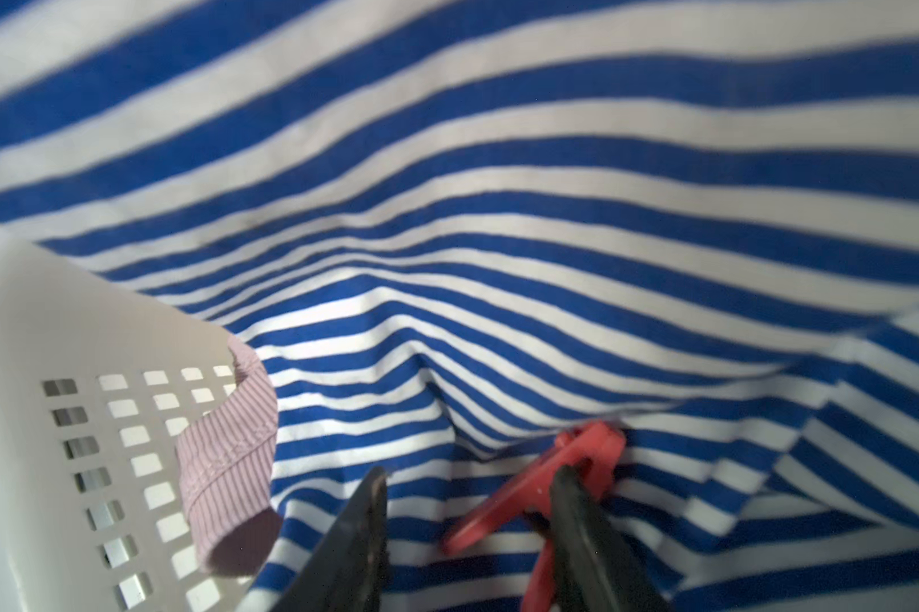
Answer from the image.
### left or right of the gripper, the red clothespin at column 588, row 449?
right

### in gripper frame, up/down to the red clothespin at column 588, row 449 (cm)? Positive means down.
-1.4

